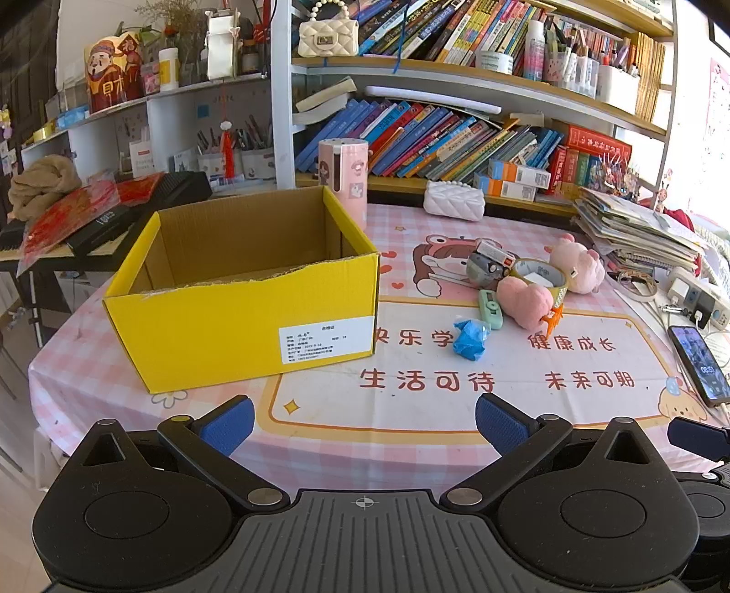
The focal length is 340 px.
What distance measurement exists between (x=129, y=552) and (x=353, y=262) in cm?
25.0

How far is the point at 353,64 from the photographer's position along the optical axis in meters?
0.565

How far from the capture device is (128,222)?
22.34 inches

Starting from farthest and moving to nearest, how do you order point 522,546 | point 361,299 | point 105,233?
1. point 105,233
2. point 361,299
3. point 522,546

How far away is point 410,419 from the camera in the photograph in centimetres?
28.5

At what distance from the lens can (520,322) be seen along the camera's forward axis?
0.377m

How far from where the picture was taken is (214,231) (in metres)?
0.411

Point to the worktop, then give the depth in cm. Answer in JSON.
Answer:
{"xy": [411, 420], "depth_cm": 28.4}

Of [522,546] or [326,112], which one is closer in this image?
[522,546]

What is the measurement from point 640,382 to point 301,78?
0.958m

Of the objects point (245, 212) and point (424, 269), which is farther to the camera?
point (424, 269)

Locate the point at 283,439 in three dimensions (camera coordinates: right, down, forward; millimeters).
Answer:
(-69, 103, 262)

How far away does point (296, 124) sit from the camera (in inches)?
25.84

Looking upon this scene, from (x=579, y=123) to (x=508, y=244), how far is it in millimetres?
592

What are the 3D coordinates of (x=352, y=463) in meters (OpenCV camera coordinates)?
(-0.011, 0.119, 0.257)

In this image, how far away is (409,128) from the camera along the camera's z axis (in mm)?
687

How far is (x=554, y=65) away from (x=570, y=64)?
0.132ft

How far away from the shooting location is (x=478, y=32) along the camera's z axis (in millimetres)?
521
